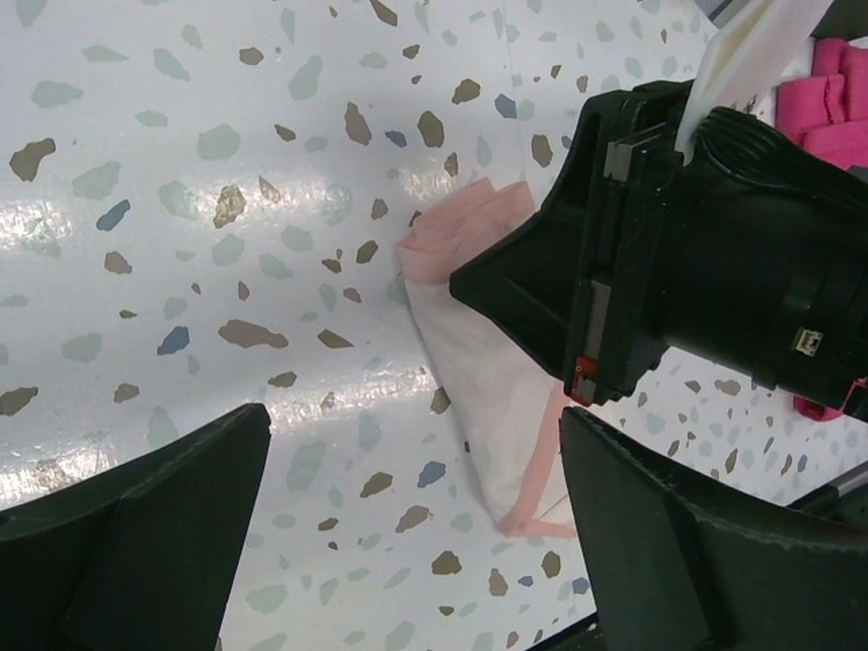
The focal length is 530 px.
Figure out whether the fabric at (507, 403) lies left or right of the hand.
right
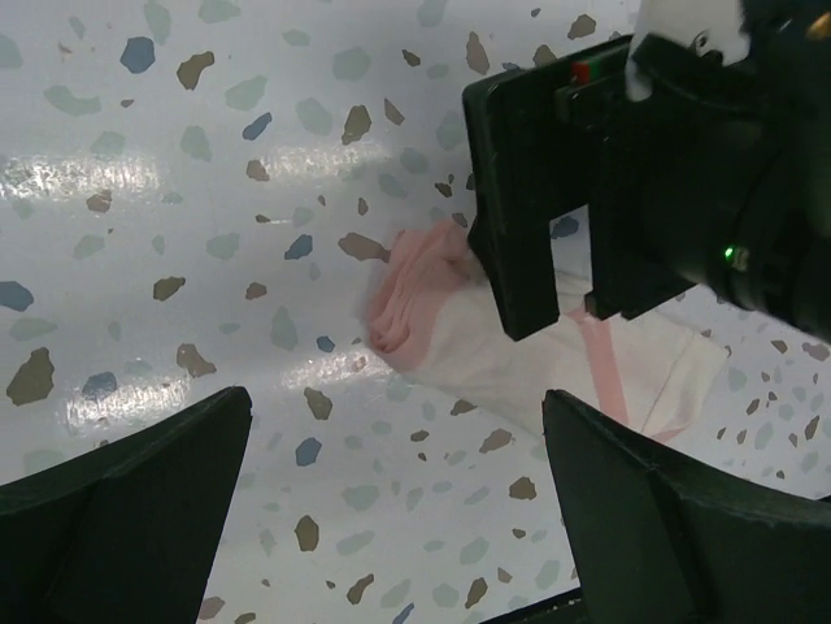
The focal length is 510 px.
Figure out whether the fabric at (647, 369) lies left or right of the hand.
right
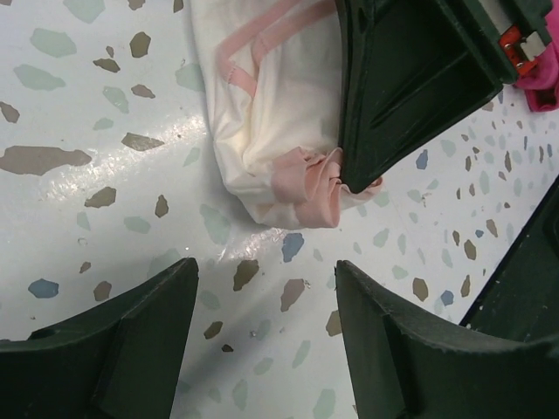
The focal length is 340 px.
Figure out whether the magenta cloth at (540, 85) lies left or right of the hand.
right
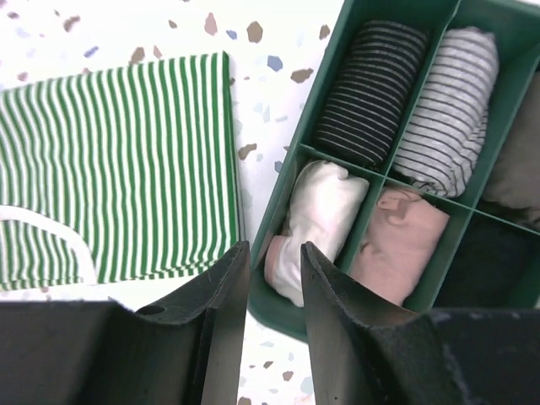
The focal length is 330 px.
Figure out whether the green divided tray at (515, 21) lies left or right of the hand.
right
